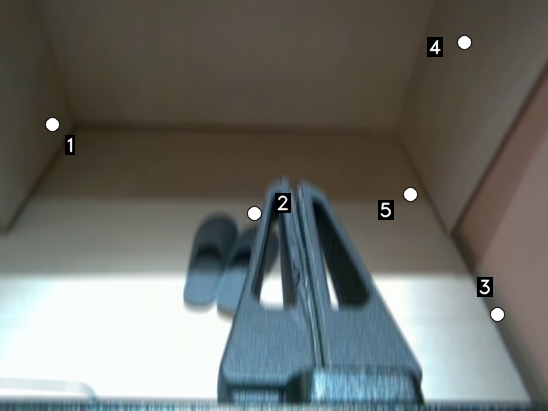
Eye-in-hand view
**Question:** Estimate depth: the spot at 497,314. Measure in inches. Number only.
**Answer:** 31.9

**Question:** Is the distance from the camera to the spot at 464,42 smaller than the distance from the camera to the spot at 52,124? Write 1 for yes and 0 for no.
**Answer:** 1

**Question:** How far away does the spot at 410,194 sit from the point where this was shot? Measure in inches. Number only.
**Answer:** 43.9

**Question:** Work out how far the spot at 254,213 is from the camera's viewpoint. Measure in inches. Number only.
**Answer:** 40.0

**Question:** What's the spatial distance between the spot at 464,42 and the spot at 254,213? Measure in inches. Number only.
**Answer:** 27.2

